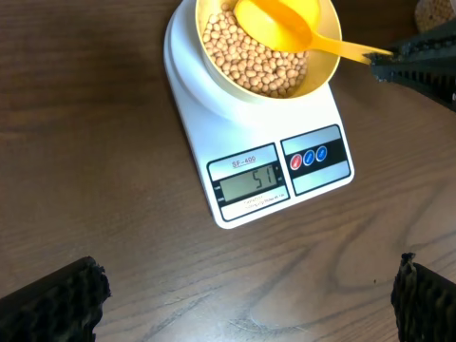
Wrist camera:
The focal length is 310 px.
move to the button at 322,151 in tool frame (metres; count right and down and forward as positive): 0.07, 0.04, 0.21
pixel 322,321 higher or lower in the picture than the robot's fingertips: lower
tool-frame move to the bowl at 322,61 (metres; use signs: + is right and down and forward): 0.06, -0.04, 0.21
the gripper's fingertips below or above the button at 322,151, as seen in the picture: below
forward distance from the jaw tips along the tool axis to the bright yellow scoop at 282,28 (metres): 0.21
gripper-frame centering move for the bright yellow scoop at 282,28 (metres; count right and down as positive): 0.02, -0.07
